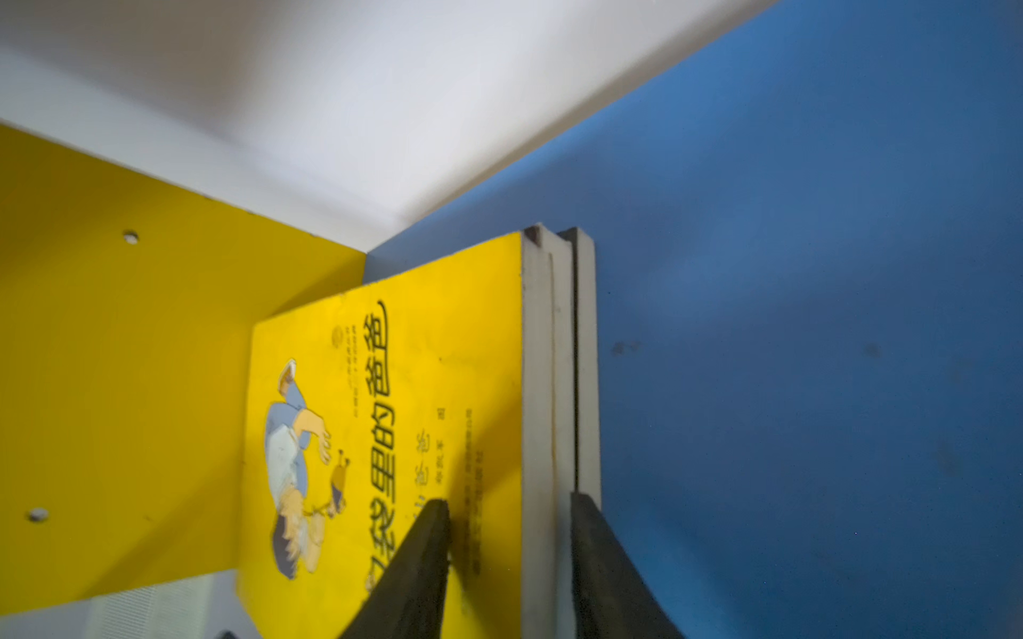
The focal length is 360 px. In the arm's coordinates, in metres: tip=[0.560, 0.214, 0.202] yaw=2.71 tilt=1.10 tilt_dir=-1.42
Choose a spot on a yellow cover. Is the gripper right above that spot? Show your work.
Yellow cover: at (387, 442)
Going straight down, the gripper lands at: (500, 516)
Gap right in the picture ≈ -0.035 m
Gap up in the picture ≈ 0.018 m
Picture right, in the arm's axes = (cos(yaw), sin(yaw)) = (cos(2.71), sin(2.71)) = (-0.908, 0.418)
Picture up, in the arm's axes = (-sin(yaw), cos(yaw)) = (-0.418, -0.908)
Move = gap right · picture right + gap up · picture up = -0.035 · (-0.908, 0.418) + 0.018 · (-0.418, -0.908) = (0.024, -0.031) m
New position = tip + move = (0.560, 0.214) + (0.024, -0.031) = (0.584, 0.183) m
Length of the move = √(0.024² + (-0.031)²) = 0.039 m
Lined up (within 0.02 m)? 0.039 ≥ 0.02, so no
